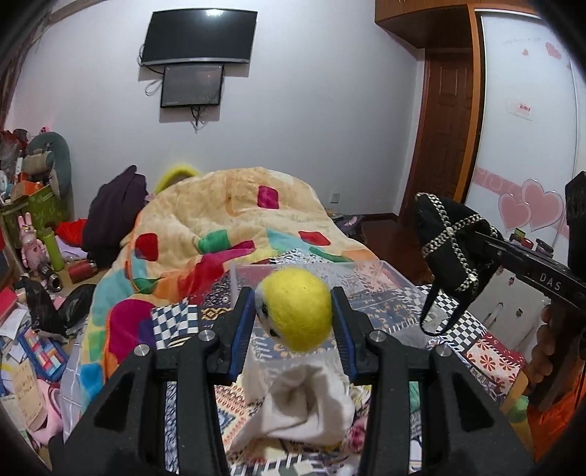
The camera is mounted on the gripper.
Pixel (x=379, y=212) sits 2.32 m from the camera.
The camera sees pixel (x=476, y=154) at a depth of 0.94 m.
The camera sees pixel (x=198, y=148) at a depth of 1.34 m.
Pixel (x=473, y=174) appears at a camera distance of 0.99 m.
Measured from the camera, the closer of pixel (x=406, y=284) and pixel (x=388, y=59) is pixel (x=406, y=284).
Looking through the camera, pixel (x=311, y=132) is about 1.61 m away.
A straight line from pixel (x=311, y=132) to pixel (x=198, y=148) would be 0.85 m long.
